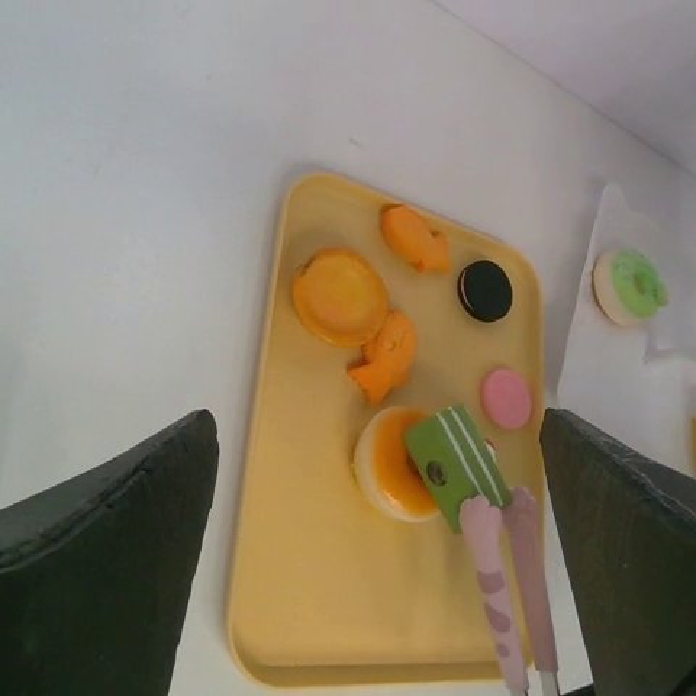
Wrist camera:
**Question:** Is the claw hovering to the right of the pink round at [503, 387]?
A: No B: Yes
**Answer:** A

**Question:** Would the gripper's fingertips pass the pink round at [503, 387] on a forward move of 8 cm?
A: No B: Yes
**Answer:** A

**Question:** Straight-line from the fingertips, is the black round at [483, 279] further than 15 cm away?
A: No B: Yes
**Answer:** B

**Question:** If you start at the pink round at [503, 387] and move toward the black round at [483, 279] in the picture, do you go down or up?
A: up B: down
**Answer:** A

